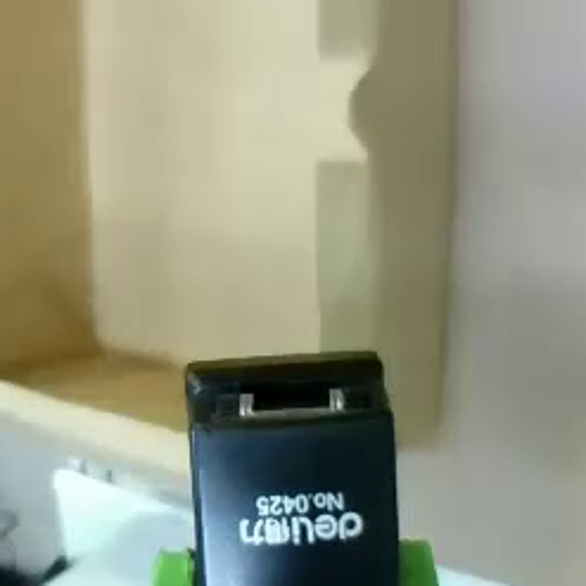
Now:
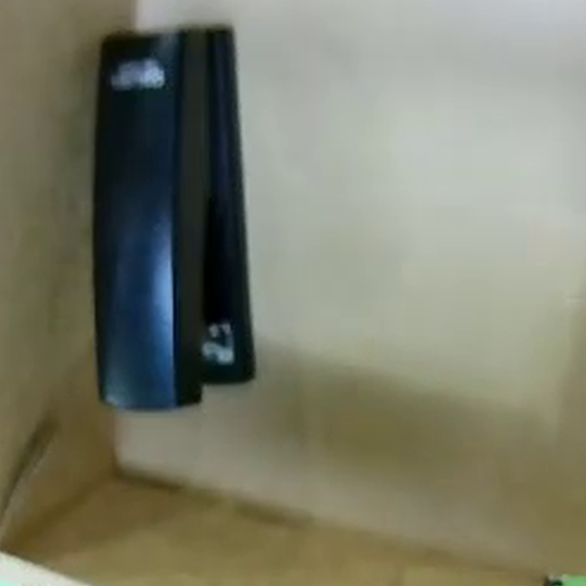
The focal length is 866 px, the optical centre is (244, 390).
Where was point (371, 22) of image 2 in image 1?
out of view
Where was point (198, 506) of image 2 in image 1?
[150, 365]
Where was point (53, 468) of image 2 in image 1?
[32, 325]
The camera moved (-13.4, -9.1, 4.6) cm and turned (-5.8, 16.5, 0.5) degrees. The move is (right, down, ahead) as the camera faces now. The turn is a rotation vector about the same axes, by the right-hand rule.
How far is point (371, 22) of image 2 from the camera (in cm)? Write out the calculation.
In image 1: out of view, so can't triangulate
Depth by eye ≈ 24.0 cm
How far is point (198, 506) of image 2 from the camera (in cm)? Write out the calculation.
In image 1: (150, 365)
Lens distortion: small
Without the rotation = (150, 365) rotated by (5.8, -16.5, -0.5) degrees = (-121, 273)
Shift in x = -121 - 198 = -319 px
Pixels from centre = -121 - 244 = -365 px
Depth = (focal length * move right - pixels from centre * move ahead) / shift = (866 * (-13.4) - (-365) * 4.6) / (-319) = (-11604.4 - (-1679)) / (-319) = -9925.4 / (-319) = 31.1 cm
